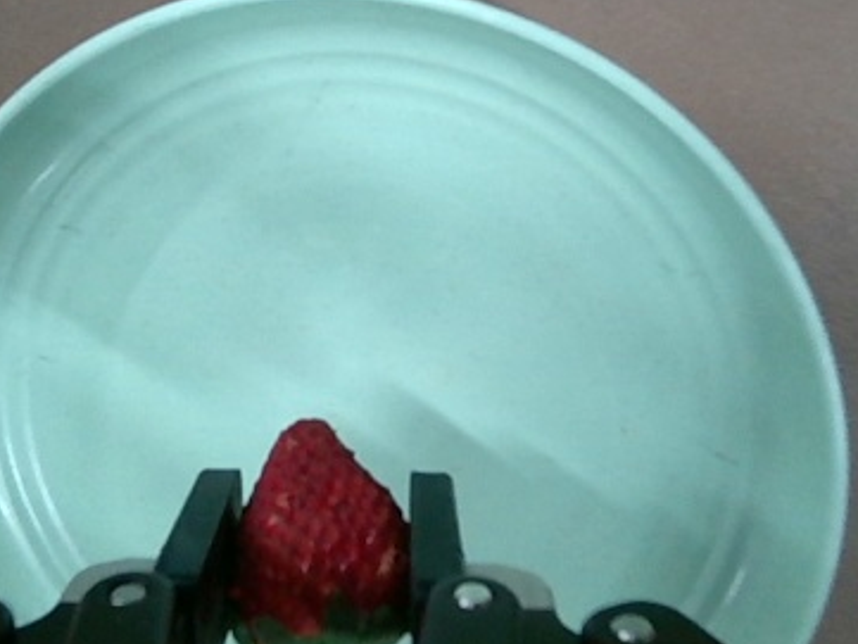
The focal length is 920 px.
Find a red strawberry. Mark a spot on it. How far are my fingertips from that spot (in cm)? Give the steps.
Where the fingertips would meet: pixel (322, 560), depth ≈ 16.4 cm
Red strawberry: pixel (322, 540), depth ≈ 13.6 cm
Ahead = object depth − fingertip depth = 13.6 − 16.4 = -2.8 cm
Right of the fingertips ≈ 0.2 cm
Down from the fingertips ≈ -1.4 cm
Distance = √(ahead² + right² + down²) = √((-2.8)² + 0.2² + (-1.4)²) = 3.1 cm
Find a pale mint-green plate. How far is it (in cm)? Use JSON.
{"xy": [386, 212], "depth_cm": 19.8}
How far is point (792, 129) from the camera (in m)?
0.186
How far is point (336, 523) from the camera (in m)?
0.139
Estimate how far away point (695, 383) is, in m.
0.193
